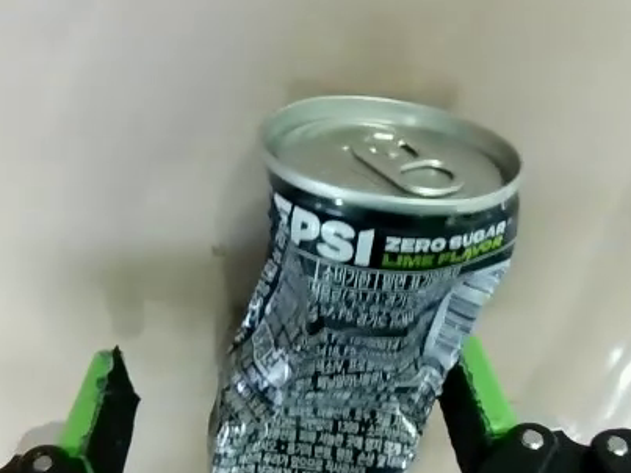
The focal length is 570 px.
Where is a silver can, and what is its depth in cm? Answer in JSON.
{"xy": [396, 207], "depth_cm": 8.9}
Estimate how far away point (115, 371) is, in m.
0.125
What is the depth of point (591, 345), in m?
0.156
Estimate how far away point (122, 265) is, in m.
0.138
